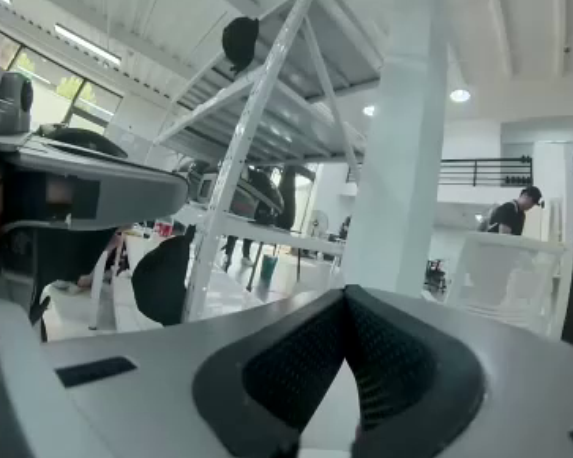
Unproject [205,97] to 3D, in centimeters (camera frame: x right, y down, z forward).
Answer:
(-64.8, -94.9, 162.3)

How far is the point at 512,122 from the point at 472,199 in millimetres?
2205

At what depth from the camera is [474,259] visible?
752mm

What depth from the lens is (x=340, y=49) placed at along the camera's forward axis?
0.818 meters

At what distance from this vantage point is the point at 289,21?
1.743ft

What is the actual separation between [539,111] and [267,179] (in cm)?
617.4

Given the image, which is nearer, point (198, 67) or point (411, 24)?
point (411, 24)

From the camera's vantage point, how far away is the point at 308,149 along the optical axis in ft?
3.643

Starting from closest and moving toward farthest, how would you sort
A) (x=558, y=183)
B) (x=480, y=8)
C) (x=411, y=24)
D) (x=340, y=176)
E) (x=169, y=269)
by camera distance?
(x=169, y=269)
(x=411, y=24)
(x=558, y=183)
(x=480, y=8)
(x=340, y=176)

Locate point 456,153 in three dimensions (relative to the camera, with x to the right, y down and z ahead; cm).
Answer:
(409.6, -168.2, 458.8)

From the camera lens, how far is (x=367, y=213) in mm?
742

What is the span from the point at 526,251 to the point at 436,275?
4137 millimetres

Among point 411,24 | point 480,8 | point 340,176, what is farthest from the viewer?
point 340,176

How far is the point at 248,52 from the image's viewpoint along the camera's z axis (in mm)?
725

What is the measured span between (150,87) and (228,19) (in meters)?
2.864

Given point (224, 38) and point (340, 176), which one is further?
point (340, 176)

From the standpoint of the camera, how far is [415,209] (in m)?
0.658

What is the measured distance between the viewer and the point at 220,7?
173.7 cm

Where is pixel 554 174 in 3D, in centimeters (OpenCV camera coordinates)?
(280.5, -40.5, 149.2)

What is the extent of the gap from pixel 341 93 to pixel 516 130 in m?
5.748

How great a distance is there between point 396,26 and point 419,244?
97.1cm

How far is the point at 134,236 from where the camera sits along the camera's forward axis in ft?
5.582
